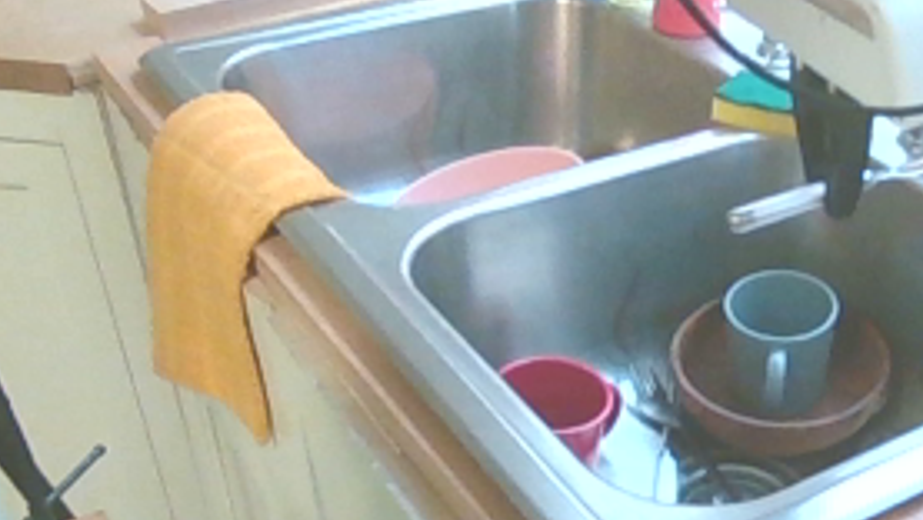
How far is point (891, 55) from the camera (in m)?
0.62
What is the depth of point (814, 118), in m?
0.75
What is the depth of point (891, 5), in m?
0.61
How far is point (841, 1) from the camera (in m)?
0.66
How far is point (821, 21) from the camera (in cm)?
68.1
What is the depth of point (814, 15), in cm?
68.5
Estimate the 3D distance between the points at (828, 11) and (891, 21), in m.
0.07
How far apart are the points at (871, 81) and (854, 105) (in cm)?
5.9
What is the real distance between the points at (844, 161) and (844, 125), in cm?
2.7
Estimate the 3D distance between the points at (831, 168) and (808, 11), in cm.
9.5
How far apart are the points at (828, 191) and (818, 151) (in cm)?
2.4
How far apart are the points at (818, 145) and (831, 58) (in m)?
0.08
